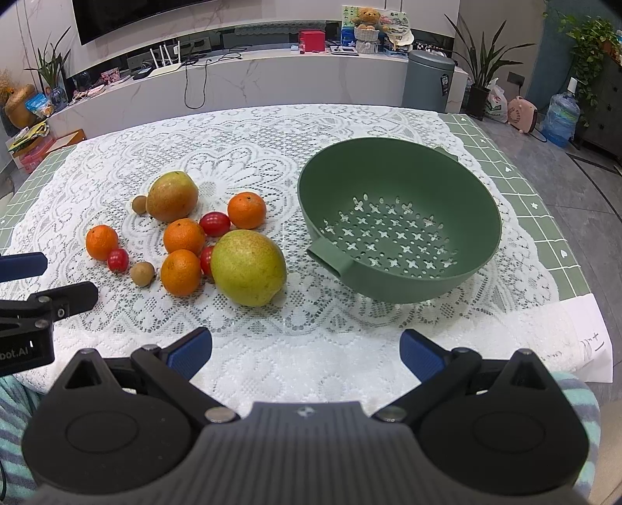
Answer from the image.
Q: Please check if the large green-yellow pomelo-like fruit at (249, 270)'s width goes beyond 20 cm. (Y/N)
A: N
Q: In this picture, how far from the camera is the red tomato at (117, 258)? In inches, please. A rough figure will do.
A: 11 in.
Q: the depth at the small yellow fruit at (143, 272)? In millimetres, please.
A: Close to 276 mm.
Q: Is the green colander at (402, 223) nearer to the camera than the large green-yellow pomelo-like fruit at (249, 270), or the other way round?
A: It's the large green-yellow pomelo-like fruit.
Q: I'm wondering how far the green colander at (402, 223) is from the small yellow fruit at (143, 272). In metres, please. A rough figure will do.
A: About 0.30 m, straight-line.
